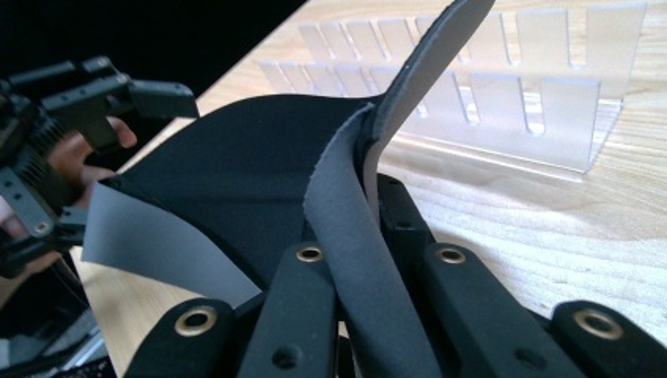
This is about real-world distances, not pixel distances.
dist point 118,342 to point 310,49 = 33.0 cm
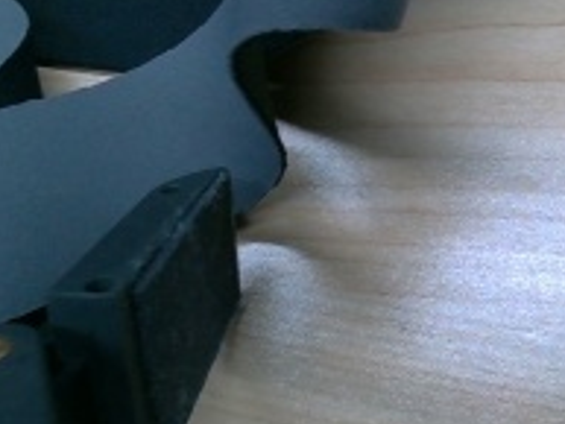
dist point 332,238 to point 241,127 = 2.6 cm
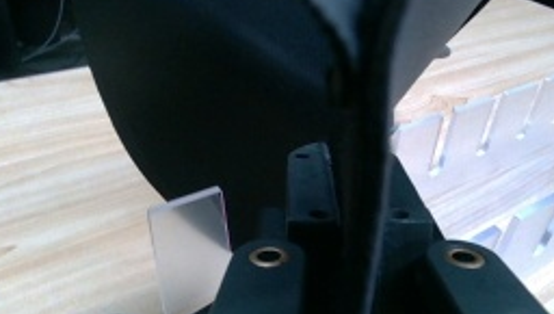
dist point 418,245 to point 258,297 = 3.0 cm
